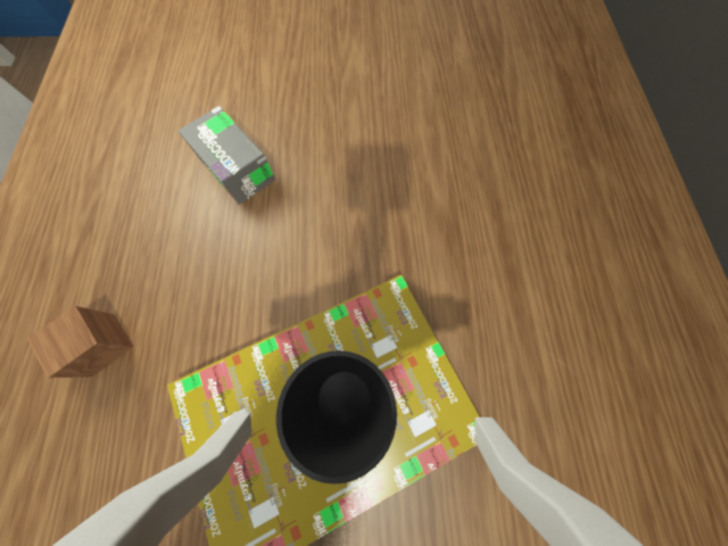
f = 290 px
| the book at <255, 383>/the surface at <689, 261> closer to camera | The book at <255, 383> |
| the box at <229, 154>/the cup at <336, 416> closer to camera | The cup |
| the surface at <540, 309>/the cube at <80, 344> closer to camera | The cube at <80, 344> |
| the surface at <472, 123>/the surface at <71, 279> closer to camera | The surface at <71, 279> |
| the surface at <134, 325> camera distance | 0.28 meters |
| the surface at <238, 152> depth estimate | 0.29 meters |
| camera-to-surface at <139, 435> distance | 0.25 meters |
